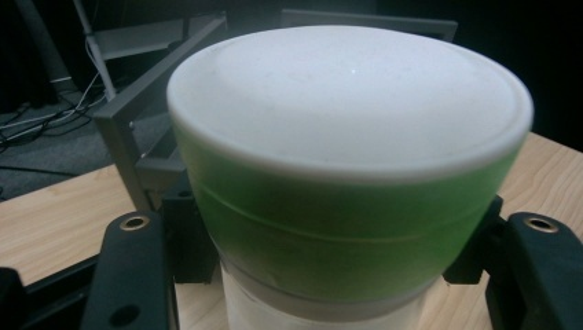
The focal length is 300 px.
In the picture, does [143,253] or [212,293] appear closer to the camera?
[143,253]

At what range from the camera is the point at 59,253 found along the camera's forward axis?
0.883 ft

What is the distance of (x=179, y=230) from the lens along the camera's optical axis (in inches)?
3.04

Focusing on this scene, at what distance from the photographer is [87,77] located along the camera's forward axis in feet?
5.449

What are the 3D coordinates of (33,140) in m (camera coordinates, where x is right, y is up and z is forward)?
(-1.215, 0.115, 1.393)

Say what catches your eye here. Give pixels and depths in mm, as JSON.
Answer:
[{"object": "jar", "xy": [344, 191], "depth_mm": 44}]

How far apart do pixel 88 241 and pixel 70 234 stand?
22 mm

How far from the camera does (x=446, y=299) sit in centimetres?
24.3

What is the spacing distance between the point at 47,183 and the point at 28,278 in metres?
1.226

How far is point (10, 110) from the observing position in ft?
5.069

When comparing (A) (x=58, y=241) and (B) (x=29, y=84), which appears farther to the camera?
(B) (x=29, y=84)

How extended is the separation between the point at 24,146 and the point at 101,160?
15.66 inches

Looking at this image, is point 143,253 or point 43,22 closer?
point 143,253

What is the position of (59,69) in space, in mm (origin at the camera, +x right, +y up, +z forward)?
(-1280, 530, 1634)

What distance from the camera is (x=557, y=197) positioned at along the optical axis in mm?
325

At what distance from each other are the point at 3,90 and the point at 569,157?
7.007ft

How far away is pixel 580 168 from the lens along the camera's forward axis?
1.174 feet

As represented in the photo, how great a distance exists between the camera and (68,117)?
1.532 metres
